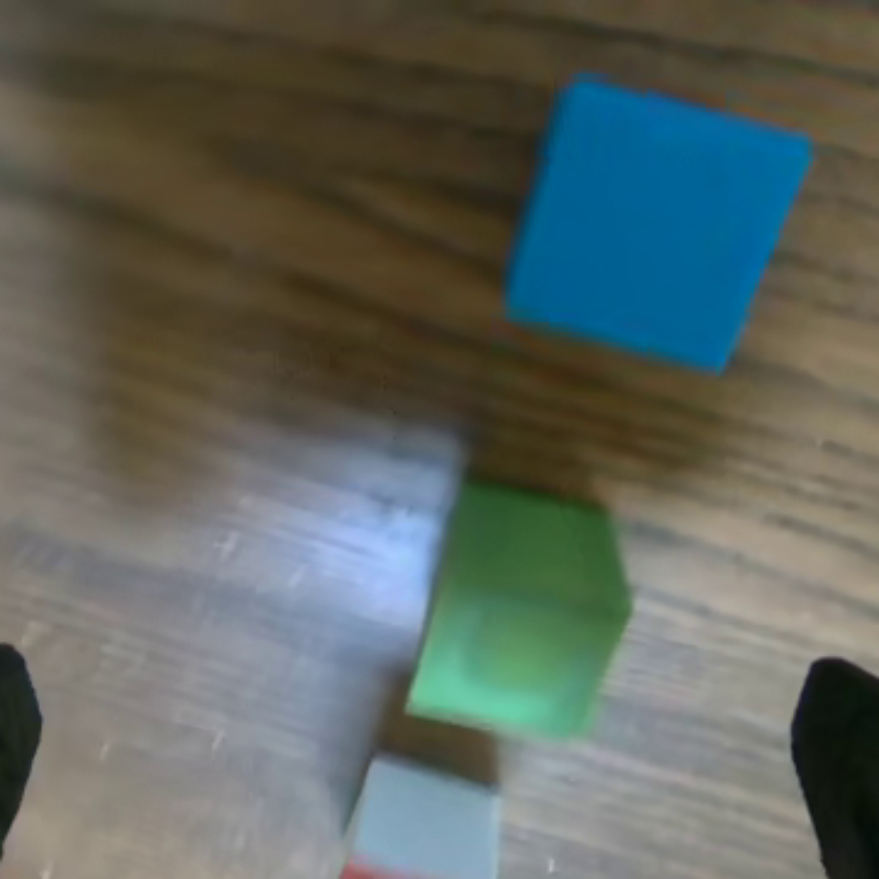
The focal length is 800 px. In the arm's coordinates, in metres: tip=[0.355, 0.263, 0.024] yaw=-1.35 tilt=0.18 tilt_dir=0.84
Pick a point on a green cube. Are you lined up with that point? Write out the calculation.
Green cube: pixel (523, 611)
Going straight down, the gripper lands at: (421, 641)
Gap right in the image ≈ 0.014 m
Gap up in the image ≈ 0.006 m
Image right, in the arm's axes = (cos(yaw), sin(yaw)) = (cos(-1.35), sin(-1.35)) = (0.219, -0.976)
Image up, in the arm's axes = (-sin(yaw), cos(yaw)) = (0.976, 0.219)
Move = gap right × image right + gap up × image up = 0.014 × (0.219, -0.976) + 0.006 × (0.976, 0.219) = (0.009, -0.012) m
New position = tip + move = (0.355, 0.263) + (0.009, -0.012) = (0.364, 0.251) m
Length of the move = √(0.009² + (-0.012)²) = 0.015 m
Lined up (within 0.02 m)? 0.015 < 0.02, so yes
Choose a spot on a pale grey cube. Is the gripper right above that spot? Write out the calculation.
Pale grey cube: pixel (426, 819)
Going straight down, the gripper lands at: (421, 641)
Gap right in the image ≈ 0.000 m
Gap up in the image ≈ -0.049 m
Image right, in the arm's axes = (cos(yaw), sin(yaw)) = (cos(-1.35), sin(-1.35)) = (0.219, -0.976)
Image up, in the arm's axes = (-sin(yaw), cos(yaw)) = (0.976, 0.219)
Move = gap right × image right + gap up × image up = 0.000 × (0.219, -0.976) + (-0.049) × (0.976, 0.219) = (-0.048, -0.011) m
New position = tip + move = (0.355, 0.263) + (-0.048, -0.011) = (0.307, 0.252) m
Length of the move = √((-0.048)² + (-0.011)²) = 0.049 m
Lined up (within 0.02 m)? 0.049 ≥ 0.02, so no
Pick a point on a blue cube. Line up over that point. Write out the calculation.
Blue cube: pixel (658, 220)
Going straight down, the gripper lands at: (421, 641)
Gap right in the image ≈ 0.025 m
Gap up in the image ≈ 0.057 m
Image right, in the arm's axes = (cos(yaw), sin(yaw)) = (cos(-1.35), sin(-1.35)) = (0.219, -0.976)
Image up, in the arm's axes = (-sin(yaw), cos(yaw)) = (0.976, 0.219)
Move = gap right × image right + gap up × image up = 0.025 × (0.219, -0.976) + 0.057 × (0.976, 0.219) = (0.061, -0.012) m
New position = tip + move = (0.355, 0.263) + (0.061, -0.012) = (0.416, 0.251) m
Length of the move = √(0.061² + (-0.012)²) = 0.062 m
Already lined up (within 0.02 m)? 0.062 ≥ 0.02, so no
